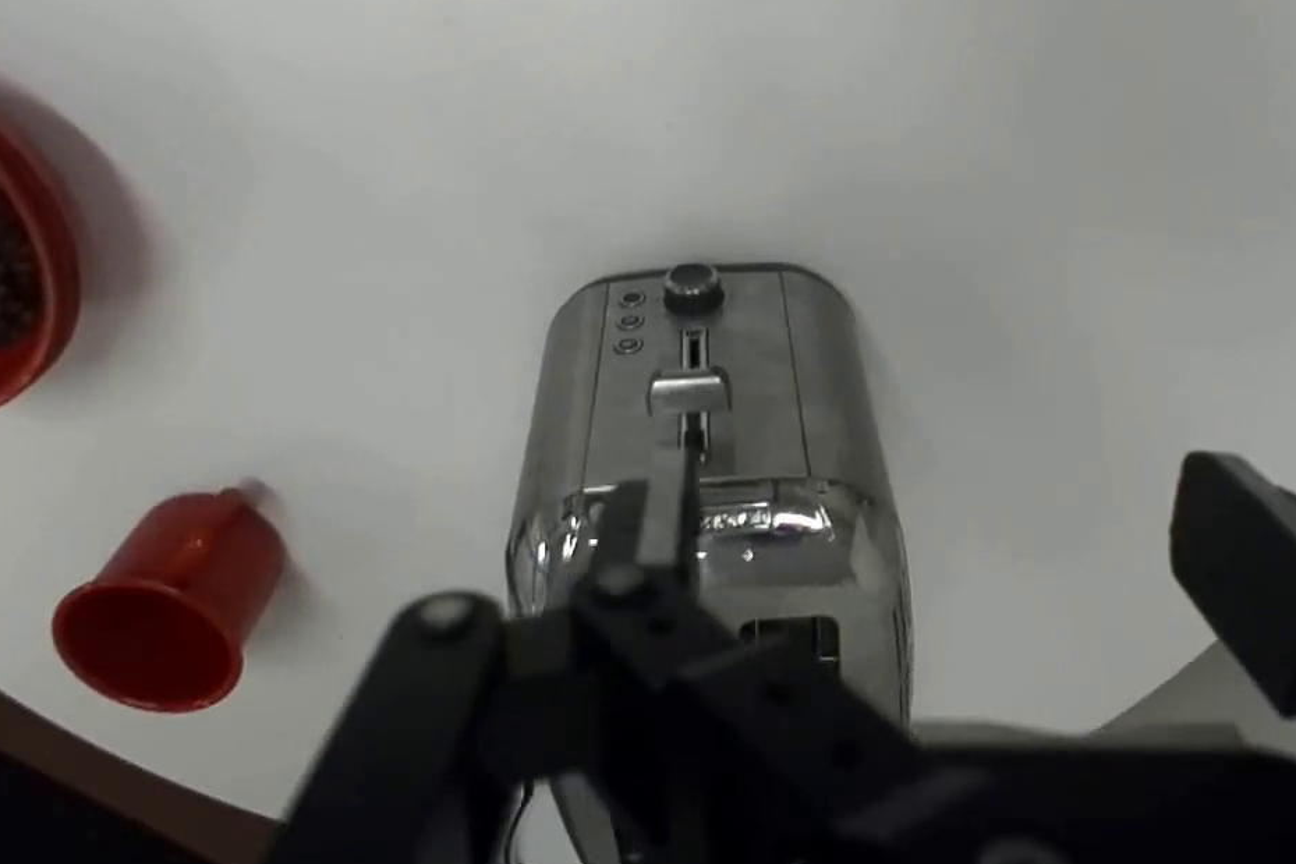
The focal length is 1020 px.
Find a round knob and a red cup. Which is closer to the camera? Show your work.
Round knob: at (691, 280), depth ≈ 44.2 cm
Red cup: at (152, 625), depth ≈ 55.5 cm
Comparison: 44.2 < 55.5
Closer: round knob
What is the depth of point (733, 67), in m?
0.450
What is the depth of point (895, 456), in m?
0.558
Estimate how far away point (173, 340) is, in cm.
51.8
